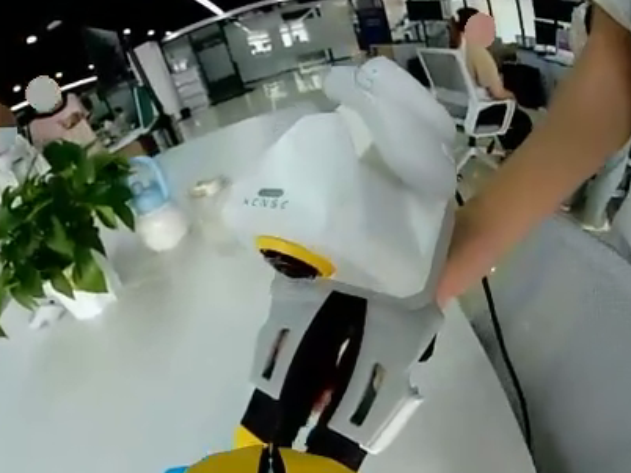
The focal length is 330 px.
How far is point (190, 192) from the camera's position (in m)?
0.523

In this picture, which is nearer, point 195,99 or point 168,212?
point 168,212

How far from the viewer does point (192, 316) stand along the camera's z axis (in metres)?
0.482

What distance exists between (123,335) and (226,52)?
18.014 feet

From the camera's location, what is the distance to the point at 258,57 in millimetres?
4898

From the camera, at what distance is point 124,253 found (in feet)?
2.362

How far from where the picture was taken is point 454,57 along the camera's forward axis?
149.9cm

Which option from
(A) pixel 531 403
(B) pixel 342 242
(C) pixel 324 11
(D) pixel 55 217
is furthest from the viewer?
(C) pixel 324 11

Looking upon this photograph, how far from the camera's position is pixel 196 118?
15.710ft

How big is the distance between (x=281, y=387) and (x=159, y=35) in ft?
19.541

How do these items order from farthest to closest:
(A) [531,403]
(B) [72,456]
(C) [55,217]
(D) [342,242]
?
(C) [55,217], (B) [72,456], (A) [531,403], (D) [342,242]

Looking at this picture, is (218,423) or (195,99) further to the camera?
(195,99)

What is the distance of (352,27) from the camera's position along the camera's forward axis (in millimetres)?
4872

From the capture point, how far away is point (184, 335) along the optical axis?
452 mm

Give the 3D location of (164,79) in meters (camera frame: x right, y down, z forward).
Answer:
(-2.380, -2.705, 4.629)

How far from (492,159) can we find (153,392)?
2.297 m

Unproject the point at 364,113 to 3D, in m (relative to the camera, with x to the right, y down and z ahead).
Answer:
(0.016, -0.038, 0.097)

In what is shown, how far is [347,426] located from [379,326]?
4.5cm

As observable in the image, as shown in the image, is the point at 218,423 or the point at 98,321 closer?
the point at 218,423

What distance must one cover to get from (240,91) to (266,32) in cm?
115.6

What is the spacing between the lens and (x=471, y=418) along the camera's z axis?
0.887ft

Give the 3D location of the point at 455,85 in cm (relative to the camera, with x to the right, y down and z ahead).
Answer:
(82.9, -89.1, 166.2)

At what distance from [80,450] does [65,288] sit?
266 mm
